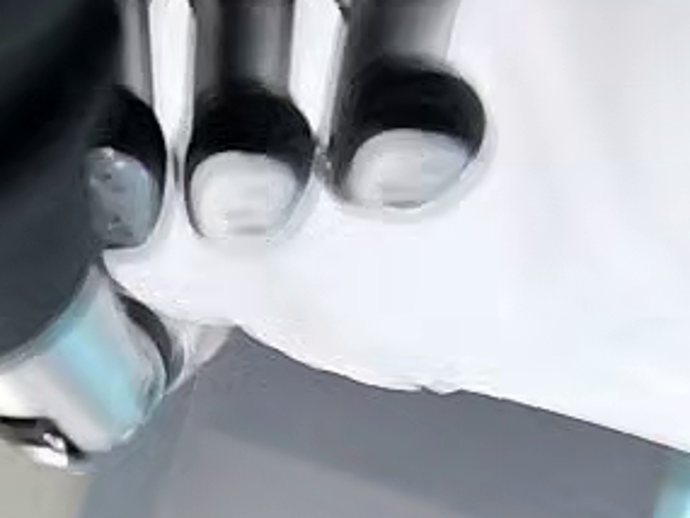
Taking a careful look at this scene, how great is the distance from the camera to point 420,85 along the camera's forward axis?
118 millimetres

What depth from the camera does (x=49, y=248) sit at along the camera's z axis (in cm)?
8.1

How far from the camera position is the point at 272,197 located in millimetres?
121

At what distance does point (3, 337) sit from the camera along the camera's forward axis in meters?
0.093

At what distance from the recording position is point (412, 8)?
0.116 meters

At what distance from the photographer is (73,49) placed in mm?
66

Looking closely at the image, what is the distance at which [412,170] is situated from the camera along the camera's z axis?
11.8cm

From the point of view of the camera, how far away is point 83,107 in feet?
0.234
